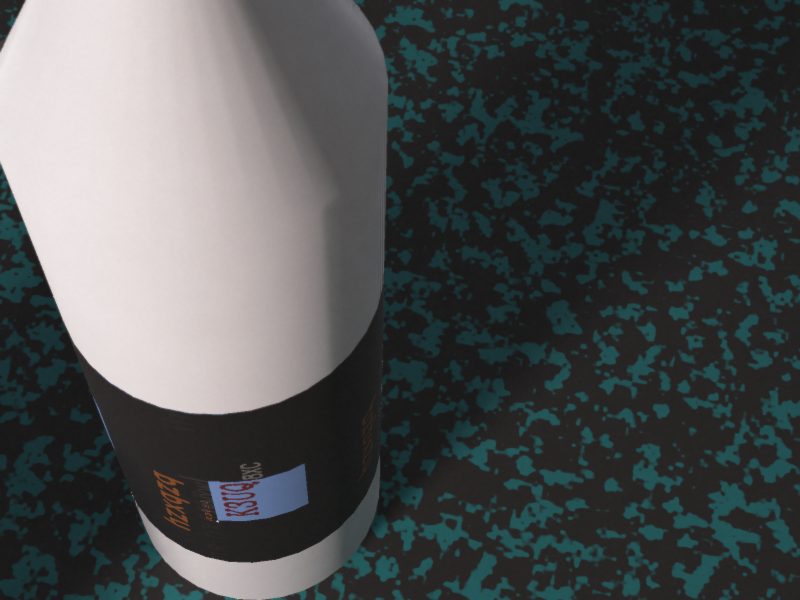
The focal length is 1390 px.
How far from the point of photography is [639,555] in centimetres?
50.1

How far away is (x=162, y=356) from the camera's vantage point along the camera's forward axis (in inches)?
12.95

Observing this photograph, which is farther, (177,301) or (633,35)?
(633,35)

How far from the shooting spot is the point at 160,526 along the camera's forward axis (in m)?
0.453

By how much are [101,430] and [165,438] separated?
155mm

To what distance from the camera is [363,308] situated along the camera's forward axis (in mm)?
354

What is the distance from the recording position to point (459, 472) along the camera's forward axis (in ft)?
1.690

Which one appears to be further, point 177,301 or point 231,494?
point 231,494

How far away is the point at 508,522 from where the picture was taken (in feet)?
1.659

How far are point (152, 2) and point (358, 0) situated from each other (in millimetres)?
377

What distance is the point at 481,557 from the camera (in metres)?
0.499

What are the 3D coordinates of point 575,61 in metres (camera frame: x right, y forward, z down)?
(0.077, 0.611, -0.105)

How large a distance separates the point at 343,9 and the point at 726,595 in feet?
0.941

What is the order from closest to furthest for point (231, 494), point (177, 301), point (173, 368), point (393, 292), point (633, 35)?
1. point (177, 301)
2. point (173, 368)
3. point (231, 494)
4. point (393, 292)
5. point (633, 35)

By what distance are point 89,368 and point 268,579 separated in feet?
0.446

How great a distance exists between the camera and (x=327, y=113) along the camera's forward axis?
0.288 meters

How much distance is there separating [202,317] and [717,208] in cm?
32.0

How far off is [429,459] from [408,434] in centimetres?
1.3

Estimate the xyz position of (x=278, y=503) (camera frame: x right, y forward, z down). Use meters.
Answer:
(-0.036, 0.415, 0.061)

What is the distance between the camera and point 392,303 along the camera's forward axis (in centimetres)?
55.0

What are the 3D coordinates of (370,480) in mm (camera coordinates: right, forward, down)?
(-10, 465, 60)

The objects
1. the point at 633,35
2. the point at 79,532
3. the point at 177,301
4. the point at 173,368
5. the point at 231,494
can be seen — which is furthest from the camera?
the point at 633,35
